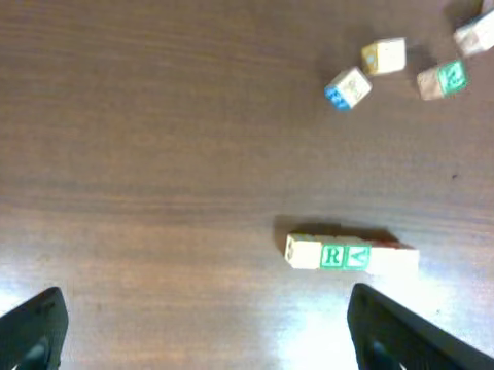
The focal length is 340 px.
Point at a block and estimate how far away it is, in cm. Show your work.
Position in the image: (349, 87)
Opposite edges: (336, 76), (359, 101)
Span in pixels = √((359 - 336)² + (101 - 76)²) = 34 px
Actual span ≈ 3.7 cm
Distance from the camera = focal length · actual span / span in pixels = 340 · 3.7 / 34 = 37.0 cm
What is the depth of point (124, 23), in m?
0.351
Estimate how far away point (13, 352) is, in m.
0.071
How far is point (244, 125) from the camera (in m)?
0.379
